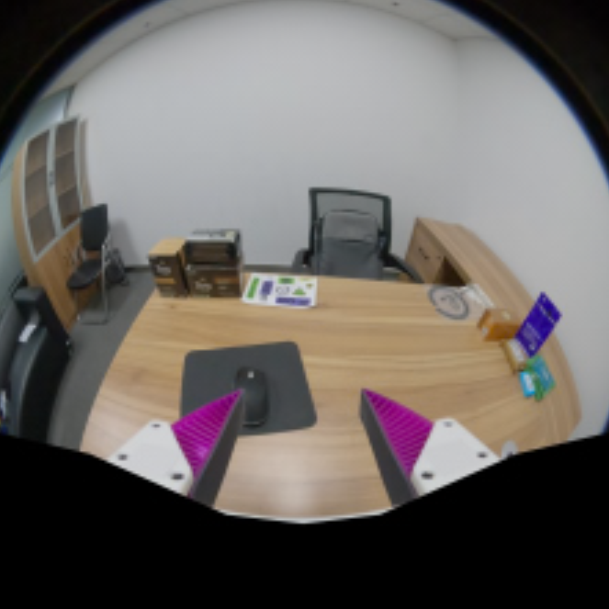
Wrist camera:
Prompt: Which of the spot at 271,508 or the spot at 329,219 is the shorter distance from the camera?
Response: The spot at 271,508 is nearer.

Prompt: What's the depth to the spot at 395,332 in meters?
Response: Maybe 0.587m.

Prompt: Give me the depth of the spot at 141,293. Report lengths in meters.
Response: Depth: 1.750m.

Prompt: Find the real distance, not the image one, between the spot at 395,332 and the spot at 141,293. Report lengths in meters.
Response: That's roughly 2.024m.

